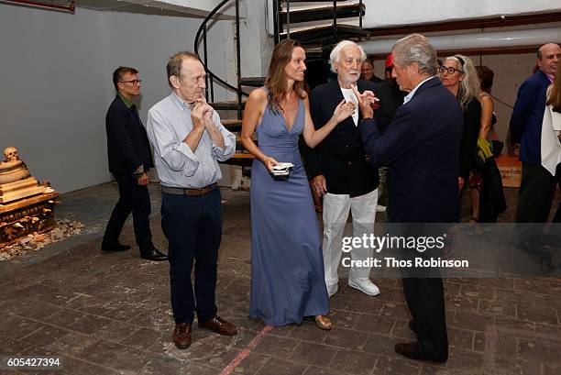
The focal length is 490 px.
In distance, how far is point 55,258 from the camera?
16.1 ft

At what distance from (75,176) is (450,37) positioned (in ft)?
20.1

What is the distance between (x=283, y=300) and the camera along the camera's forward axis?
327cm

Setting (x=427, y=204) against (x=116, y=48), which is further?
(x=116, y=48)

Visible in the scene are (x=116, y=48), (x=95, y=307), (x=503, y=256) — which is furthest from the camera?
(x=116, y=48)

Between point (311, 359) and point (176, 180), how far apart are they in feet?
4.39

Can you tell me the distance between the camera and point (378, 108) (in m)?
3.50

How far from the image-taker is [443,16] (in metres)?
6.33

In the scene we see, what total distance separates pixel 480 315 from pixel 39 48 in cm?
693

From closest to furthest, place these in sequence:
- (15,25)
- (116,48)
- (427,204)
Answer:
(427,204) → (15,25) → (116,48)

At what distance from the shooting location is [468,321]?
3.34m

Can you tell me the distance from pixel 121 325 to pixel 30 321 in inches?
27.8

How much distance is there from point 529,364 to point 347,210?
57.1 inches

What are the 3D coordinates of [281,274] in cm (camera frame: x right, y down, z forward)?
(1, 58, 323)

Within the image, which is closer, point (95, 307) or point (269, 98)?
point (269, 98)

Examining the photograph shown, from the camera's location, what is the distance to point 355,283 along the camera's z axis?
12.8 ft

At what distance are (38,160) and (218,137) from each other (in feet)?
18.1

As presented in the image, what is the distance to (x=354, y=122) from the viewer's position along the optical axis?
3.36m

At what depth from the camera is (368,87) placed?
11.4ft

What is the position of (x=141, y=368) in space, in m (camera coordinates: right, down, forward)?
(-0.83, 1.08, 2.91)

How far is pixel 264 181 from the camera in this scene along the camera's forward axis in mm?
3197

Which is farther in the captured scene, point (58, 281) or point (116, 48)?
point (116, 48)

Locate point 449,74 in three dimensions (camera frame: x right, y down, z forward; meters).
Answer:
(1.48, -0.99, 4.26)
